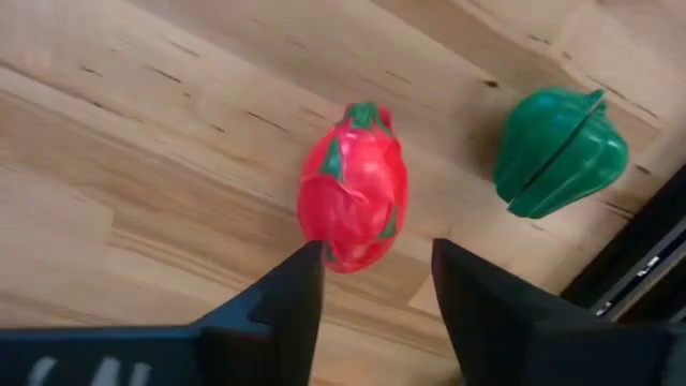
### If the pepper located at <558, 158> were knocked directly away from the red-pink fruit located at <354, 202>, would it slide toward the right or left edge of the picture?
right

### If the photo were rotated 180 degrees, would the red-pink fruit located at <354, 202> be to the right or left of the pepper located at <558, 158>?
right

